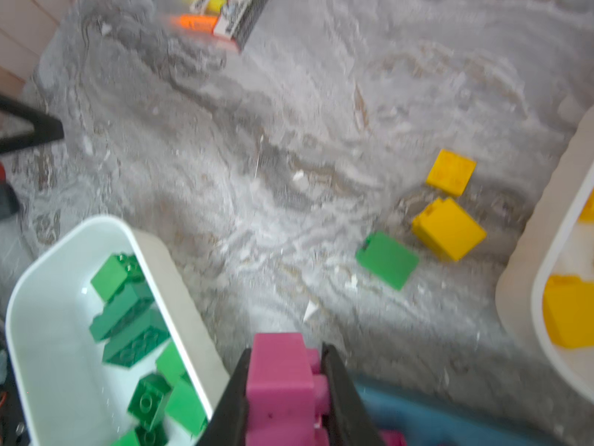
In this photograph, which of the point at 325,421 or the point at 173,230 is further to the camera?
the point at 173,230

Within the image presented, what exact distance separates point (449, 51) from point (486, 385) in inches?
11.66

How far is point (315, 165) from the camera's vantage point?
0.889ft

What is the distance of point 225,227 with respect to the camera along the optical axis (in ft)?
0.910

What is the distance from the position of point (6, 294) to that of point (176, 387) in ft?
0.996

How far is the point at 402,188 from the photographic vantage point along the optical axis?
252 mm

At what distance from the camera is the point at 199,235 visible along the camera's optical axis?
28.1cm

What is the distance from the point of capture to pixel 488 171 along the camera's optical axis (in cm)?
24.1

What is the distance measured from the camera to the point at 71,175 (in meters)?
0.328

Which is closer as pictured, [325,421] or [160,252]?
[325,421]

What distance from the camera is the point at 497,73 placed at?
253 millimetres

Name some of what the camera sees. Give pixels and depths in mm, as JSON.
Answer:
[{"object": "pink lego", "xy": [281, 380], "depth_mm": 72}]

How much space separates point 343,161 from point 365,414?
23.0 cm

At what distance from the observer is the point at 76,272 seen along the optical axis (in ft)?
0.884

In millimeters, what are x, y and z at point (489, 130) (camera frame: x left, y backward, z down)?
(-182, -247, -83)

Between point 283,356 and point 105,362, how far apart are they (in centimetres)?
25.7

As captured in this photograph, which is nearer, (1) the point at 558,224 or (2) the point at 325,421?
(2) the point at 325,421

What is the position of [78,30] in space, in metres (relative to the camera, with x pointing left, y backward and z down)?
(0.348, -0.371, -0.287)
